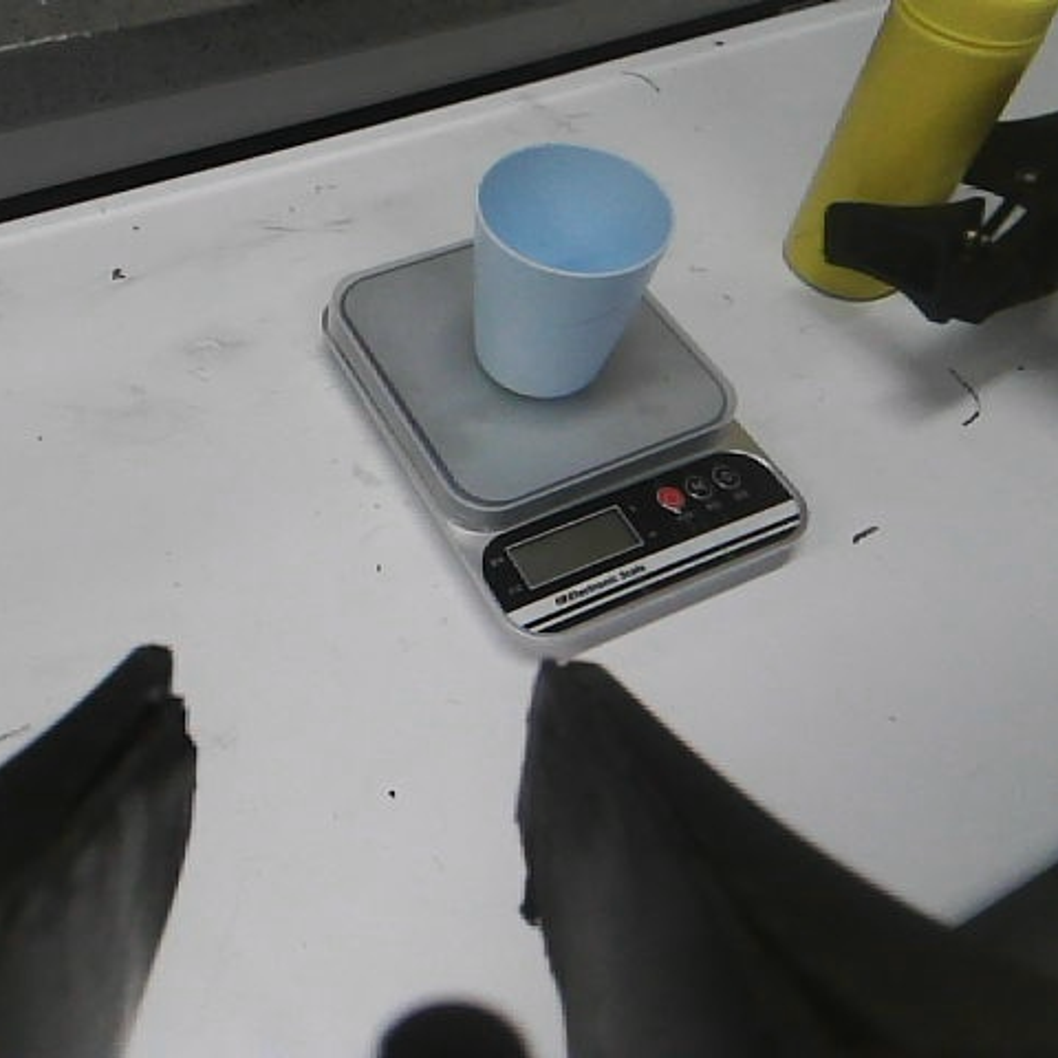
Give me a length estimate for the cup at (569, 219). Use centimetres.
9.9 cm

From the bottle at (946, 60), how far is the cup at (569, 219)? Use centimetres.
17.0 cm

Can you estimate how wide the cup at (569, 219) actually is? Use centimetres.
6.7 cm

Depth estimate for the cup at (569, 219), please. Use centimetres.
45.0 cm

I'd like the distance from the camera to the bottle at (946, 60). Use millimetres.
452 mm

